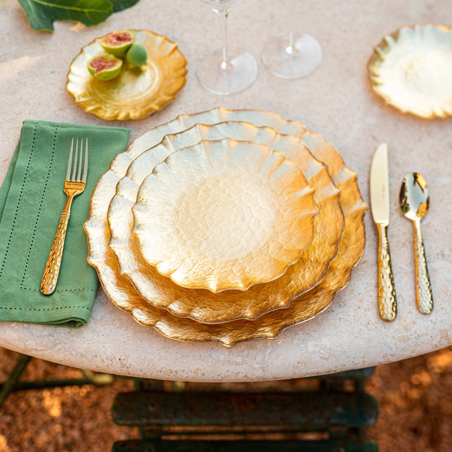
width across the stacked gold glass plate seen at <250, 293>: 11.9 inches
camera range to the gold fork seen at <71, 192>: 31.7 inches
